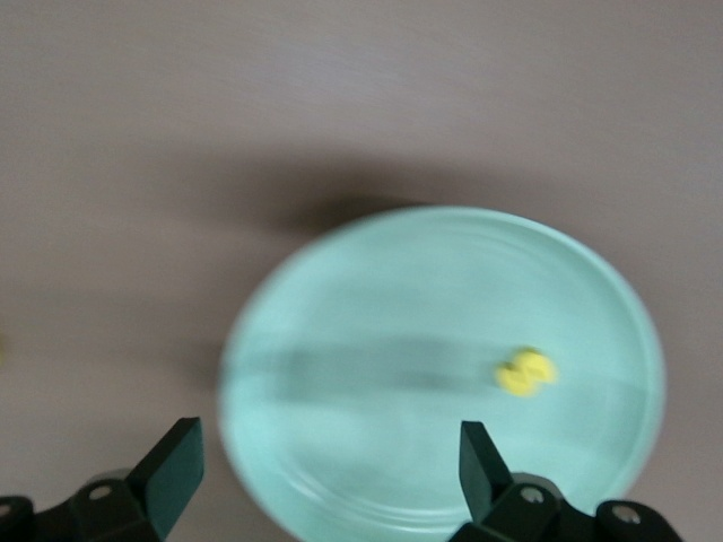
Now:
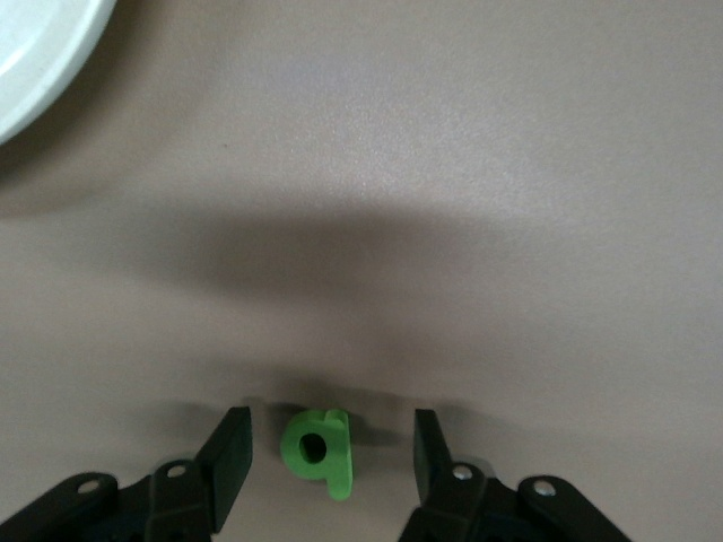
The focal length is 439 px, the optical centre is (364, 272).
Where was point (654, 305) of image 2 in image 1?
out of view
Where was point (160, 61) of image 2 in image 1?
out of view
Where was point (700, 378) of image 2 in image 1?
[56, 55]
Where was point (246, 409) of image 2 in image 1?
on the gripper
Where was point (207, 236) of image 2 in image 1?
out of view
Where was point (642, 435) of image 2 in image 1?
[27, 116]
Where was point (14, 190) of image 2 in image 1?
out of view
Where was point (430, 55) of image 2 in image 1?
out of view
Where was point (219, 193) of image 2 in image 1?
out of view
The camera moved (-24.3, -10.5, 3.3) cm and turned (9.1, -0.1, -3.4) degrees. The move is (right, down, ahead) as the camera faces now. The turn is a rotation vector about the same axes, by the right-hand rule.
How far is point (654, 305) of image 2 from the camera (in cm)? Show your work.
Same point in image 1: out of view, so can't triangulate
Estimated depth ≈ 15.3 cm
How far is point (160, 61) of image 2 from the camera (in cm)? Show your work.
Same point in image 1: out of view, so can't triangulate
Estimated depth ≈ 14.5 cm
